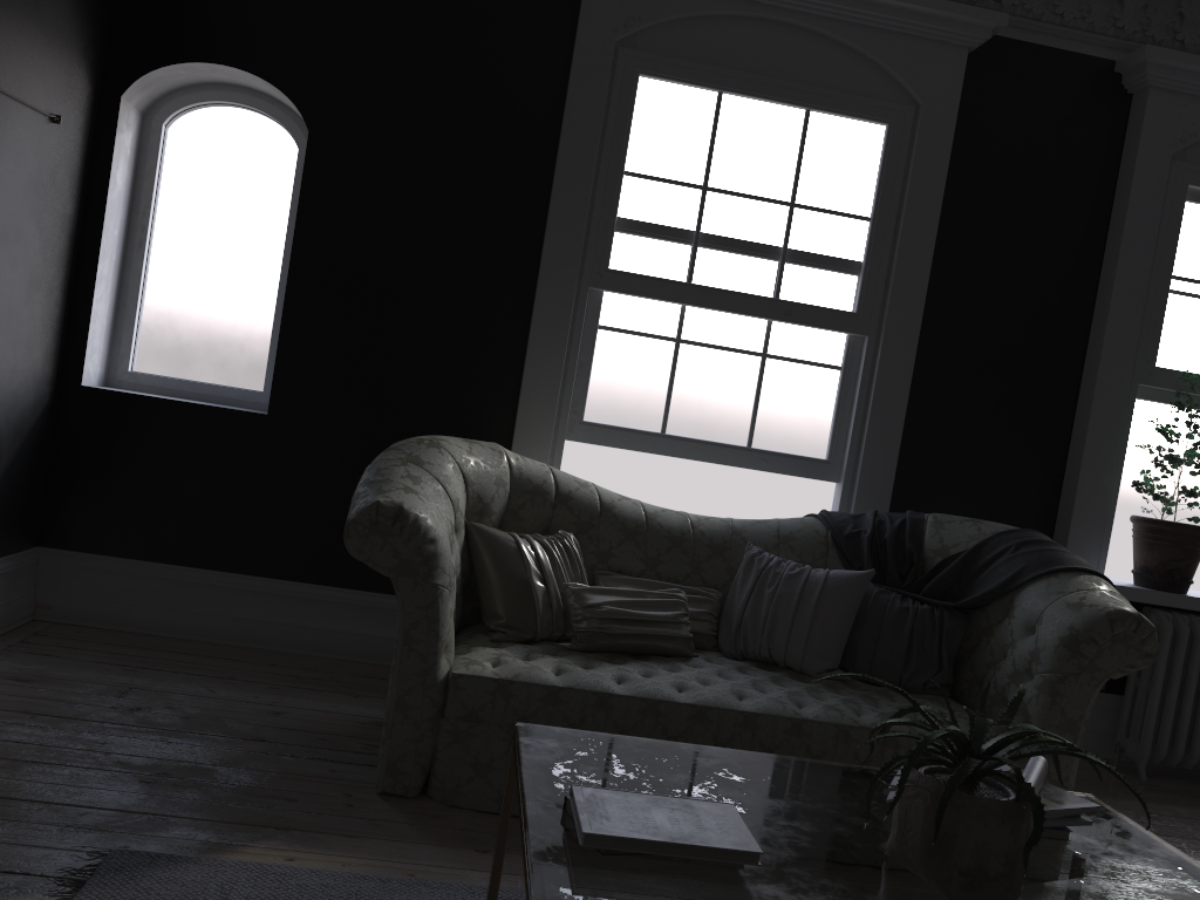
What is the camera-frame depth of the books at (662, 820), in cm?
181.3
